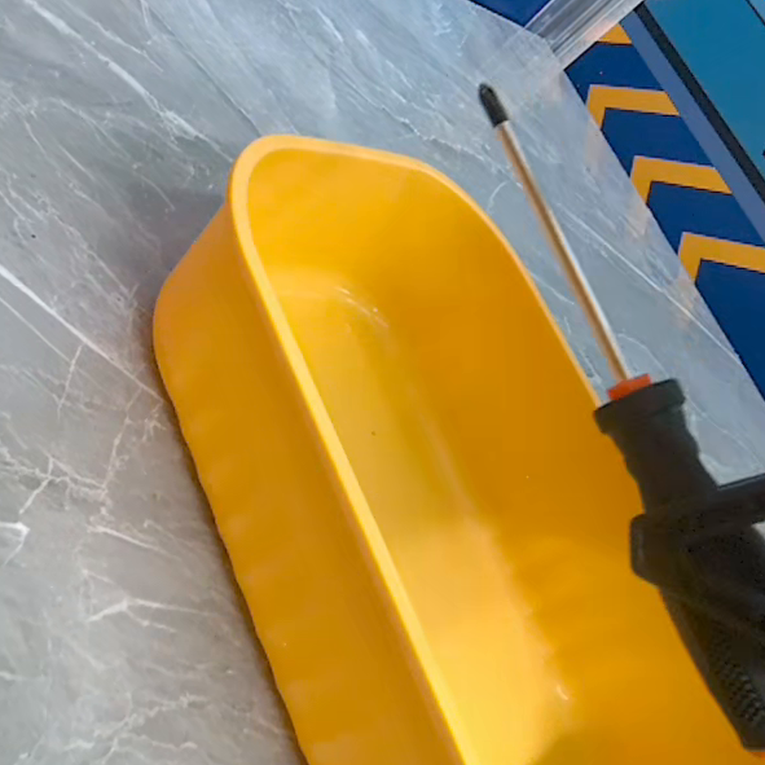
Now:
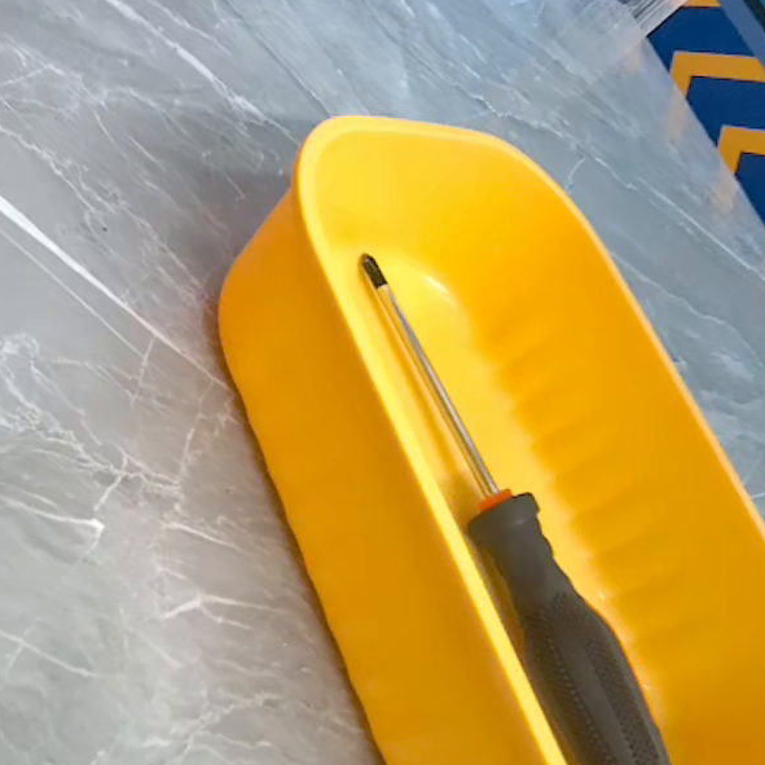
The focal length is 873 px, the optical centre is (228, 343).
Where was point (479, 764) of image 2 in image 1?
[398, 757]
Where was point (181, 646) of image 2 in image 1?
[106, 649]
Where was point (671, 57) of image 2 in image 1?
[586, 90]
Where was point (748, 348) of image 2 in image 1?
[659, 366]
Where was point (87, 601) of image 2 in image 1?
[11, 604]
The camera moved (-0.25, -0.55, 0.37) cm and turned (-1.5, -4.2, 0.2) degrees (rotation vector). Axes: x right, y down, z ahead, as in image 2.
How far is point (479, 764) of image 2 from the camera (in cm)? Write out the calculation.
Same point in image 1: (398, 757)
Lens distortion: small, but non-square pixels can throw off triangulation
Depth: about 21.2 cm
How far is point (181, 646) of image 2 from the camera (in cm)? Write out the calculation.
Same point in image 1: (106, 649)
Lens distortion: small, but non-square pixels can throw off triangulation
Depth: about 23.2 cm
